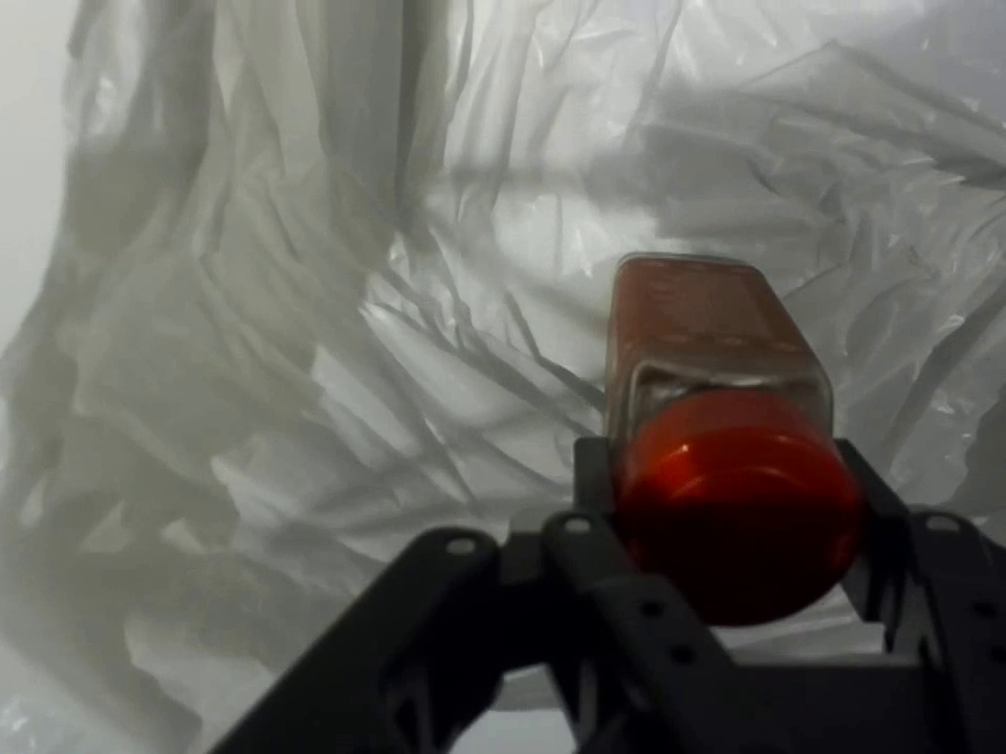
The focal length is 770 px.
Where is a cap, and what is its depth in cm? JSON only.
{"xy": [741, 506], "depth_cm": 12.8}
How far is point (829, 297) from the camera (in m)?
0.22
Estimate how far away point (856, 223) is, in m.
0.21
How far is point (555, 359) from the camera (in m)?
0.23
